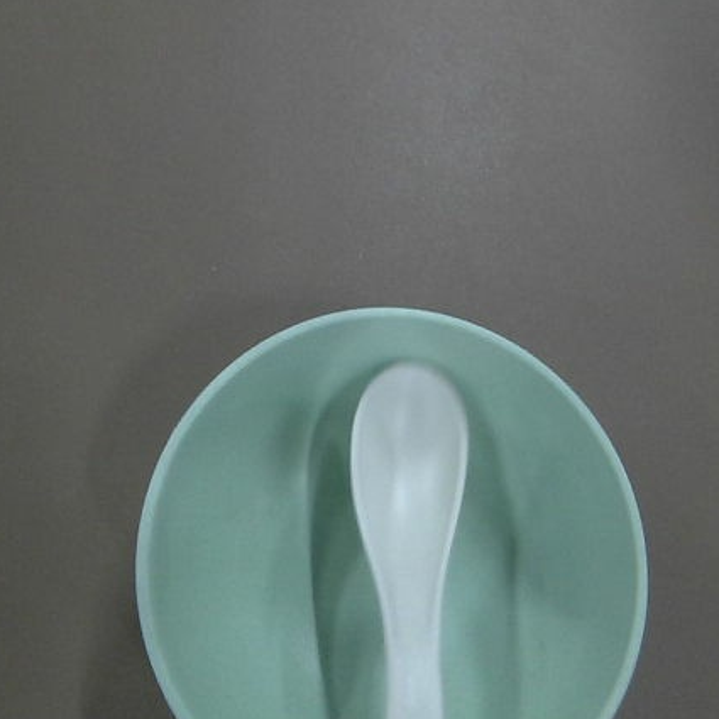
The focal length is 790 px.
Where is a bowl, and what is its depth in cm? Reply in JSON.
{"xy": [252, 577], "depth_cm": 23.9}
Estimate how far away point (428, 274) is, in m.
0.291
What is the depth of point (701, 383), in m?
0.294
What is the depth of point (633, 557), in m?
0.214
